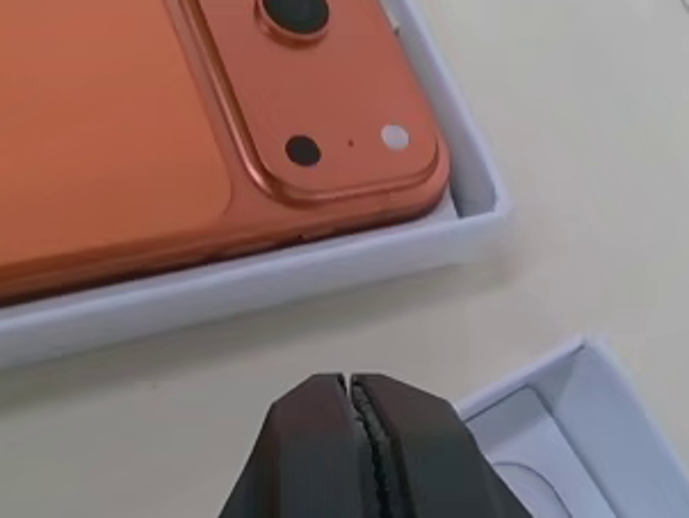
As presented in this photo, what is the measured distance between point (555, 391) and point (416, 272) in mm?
40

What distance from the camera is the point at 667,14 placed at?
28.5cm

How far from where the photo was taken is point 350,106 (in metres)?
0.199

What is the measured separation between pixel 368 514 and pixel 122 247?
105mm

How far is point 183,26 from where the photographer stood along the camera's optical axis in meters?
0.195

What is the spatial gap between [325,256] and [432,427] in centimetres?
10.6

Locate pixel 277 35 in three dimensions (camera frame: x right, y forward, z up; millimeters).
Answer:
(-15, 199, 48)

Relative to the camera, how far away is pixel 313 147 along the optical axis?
0.190m

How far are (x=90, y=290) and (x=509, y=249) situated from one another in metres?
0.101

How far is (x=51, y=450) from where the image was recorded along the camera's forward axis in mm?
156

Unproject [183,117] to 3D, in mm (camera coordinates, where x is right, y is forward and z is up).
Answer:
(-33, 183, 28)

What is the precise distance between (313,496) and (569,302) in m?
0.155

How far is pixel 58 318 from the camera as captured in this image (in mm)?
159

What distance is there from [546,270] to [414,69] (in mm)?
58

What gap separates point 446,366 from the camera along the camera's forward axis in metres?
0.195

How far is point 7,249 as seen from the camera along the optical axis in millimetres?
154

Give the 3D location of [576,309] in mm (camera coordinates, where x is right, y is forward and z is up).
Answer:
(53, 214, -12)

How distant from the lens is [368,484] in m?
0.074
